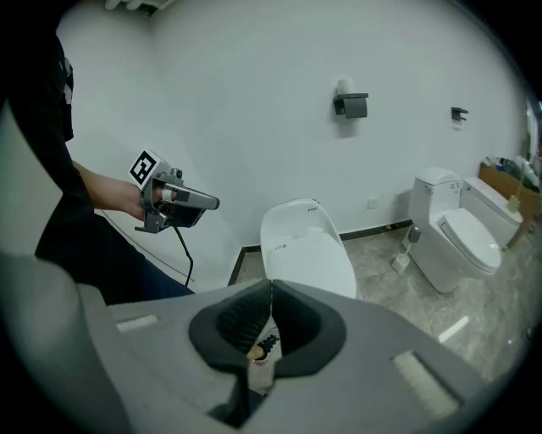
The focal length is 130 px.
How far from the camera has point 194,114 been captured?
26.21 inches

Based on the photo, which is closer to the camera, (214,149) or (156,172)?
(156,172)

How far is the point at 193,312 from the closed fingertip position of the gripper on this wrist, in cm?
6.6

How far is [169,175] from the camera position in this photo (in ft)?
0.69

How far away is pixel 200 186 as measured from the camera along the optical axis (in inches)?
37.91

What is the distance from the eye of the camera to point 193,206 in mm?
212

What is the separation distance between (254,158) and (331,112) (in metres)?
0.57

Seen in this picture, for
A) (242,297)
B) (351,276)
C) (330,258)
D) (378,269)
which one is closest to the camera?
(242,297)

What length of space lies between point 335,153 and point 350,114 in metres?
0.25

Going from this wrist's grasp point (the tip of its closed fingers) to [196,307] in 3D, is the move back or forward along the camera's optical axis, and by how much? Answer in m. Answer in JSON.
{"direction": "back", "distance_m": 0.052}

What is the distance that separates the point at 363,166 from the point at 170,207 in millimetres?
1032

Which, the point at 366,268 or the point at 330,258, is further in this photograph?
the point at 366,268

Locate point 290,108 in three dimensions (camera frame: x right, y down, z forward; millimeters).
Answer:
(110, -633, 614)

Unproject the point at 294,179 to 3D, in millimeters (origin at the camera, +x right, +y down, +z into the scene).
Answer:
(160, -256, 861)

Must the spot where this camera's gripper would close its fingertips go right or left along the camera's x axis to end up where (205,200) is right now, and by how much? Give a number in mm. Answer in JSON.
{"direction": "left", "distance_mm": 114}

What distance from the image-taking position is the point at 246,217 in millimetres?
1098

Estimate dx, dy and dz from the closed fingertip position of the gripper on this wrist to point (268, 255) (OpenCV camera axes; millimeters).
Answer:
(-10, 157, 556)

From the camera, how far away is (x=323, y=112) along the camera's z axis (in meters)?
0.60

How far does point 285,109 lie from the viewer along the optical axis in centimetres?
62.3

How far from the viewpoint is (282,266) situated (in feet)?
1.89

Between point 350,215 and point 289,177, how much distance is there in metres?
0.59

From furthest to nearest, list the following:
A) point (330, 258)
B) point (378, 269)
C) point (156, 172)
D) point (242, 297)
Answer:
point (378, 269)
point (330, 258)
point (156, 172)
point (242, 297)

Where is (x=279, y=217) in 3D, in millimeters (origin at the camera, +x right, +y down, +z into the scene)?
(47, 7, 694)

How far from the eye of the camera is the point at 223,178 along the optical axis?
0.92 meters

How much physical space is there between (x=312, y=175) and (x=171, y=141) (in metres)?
1.04

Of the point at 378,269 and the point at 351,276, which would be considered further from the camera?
the point at 378,269

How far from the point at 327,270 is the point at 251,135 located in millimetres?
870
